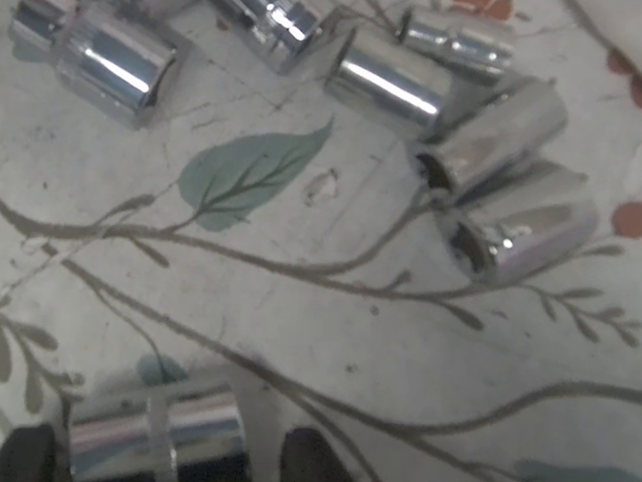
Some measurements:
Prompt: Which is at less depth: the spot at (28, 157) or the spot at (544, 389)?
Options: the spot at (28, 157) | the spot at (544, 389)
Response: the spot at (28, 157)

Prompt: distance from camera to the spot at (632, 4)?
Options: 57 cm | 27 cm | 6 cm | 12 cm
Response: 12 cm

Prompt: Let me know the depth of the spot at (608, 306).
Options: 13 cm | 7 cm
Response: 13 cm

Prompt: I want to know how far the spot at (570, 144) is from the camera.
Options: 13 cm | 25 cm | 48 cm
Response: 13 cm

